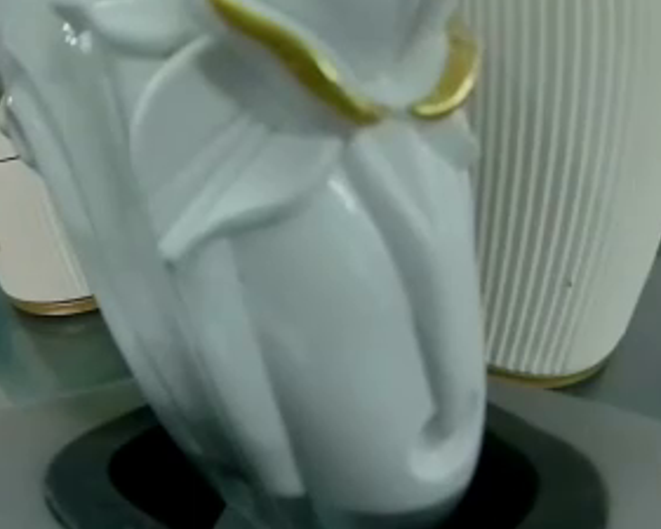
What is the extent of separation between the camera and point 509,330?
251 mm

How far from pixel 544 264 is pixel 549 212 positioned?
0.117ft

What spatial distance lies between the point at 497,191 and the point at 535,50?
0.08 m

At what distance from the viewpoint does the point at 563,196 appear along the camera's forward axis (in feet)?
0.58

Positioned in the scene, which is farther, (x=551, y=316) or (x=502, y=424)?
(x=551, y=316)

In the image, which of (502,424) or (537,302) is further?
(537,302)

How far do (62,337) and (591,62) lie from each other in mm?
553

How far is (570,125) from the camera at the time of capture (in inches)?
6.07

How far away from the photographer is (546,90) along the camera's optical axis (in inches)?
5.98

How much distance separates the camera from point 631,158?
147 millimetres

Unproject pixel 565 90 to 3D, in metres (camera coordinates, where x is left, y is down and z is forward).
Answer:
(-0.120, -0.083, 0.146)

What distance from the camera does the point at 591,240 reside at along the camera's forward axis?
0.18 metres

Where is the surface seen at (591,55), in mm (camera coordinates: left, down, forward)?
(-128, -95, 129)

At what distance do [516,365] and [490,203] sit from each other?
14.5 centimetres

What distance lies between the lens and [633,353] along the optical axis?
325mm

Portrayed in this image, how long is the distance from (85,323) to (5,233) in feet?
0.47

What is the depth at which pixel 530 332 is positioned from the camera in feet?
0.80

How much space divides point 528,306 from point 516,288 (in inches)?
0.72

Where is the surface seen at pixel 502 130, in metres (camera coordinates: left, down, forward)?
(-0.098, -0.072, 0.179)

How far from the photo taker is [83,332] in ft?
1.26
